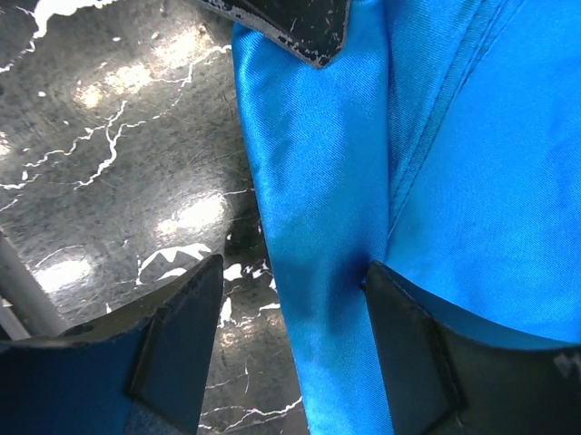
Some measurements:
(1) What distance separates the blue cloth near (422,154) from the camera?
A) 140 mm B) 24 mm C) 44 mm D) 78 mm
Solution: A
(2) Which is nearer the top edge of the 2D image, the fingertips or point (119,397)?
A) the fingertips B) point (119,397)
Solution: A
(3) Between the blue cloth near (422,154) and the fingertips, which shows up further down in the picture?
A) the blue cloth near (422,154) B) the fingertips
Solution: B
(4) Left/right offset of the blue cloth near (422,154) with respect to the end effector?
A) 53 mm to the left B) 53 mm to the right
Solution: B
